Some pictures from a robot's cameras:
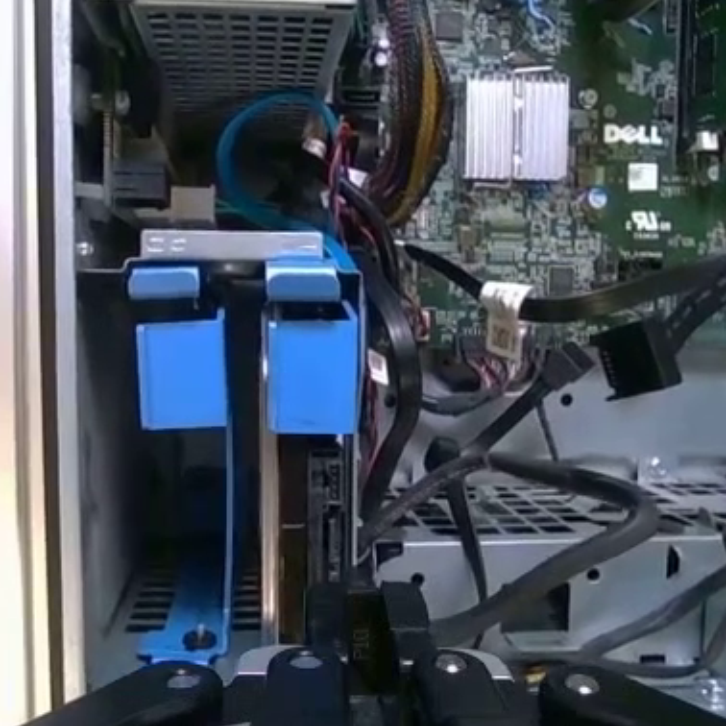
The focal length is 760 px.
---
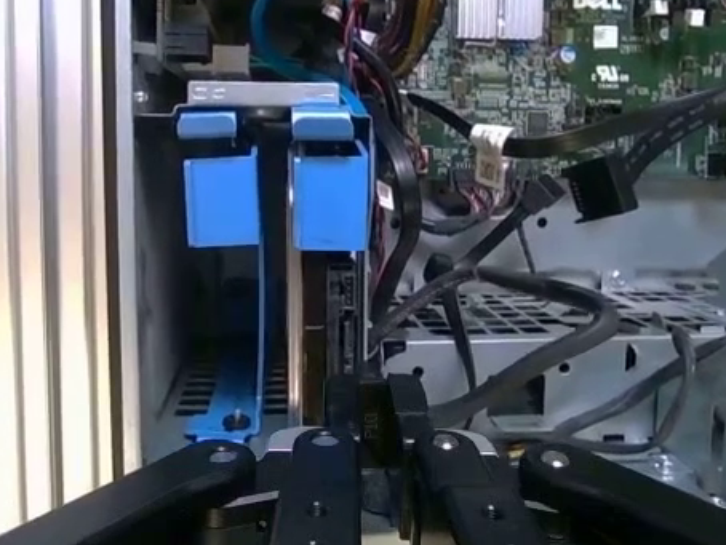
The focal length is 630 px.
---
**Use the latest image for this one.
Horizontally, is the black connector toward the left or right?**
right

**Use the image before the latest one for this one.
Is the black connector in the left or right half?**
right

